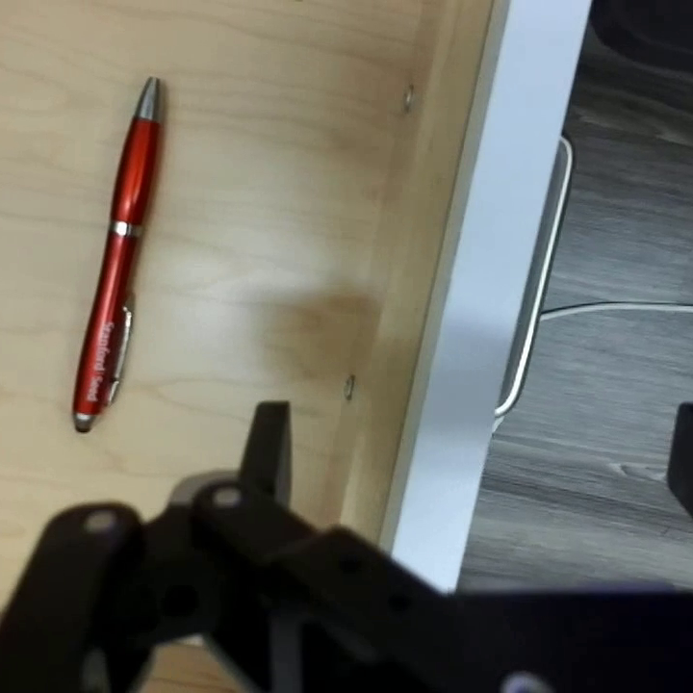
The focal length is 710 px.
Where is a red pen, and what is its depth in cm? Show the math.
Position in the image: (107, 338)
Edges: (88, 430), (159, 79)
Apparent size = sqrt((159 - 88)^2 + (430 - 79)^2) = 358 px
Physical size: about 13.5 cm
Depth = focal length * physical size / apparent size = 710 * 13.5 / 358 = 26.8 cm
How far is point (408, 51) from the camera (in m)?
0.260
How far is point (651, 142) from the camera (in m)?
0.973
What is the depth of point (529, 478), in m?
1.040
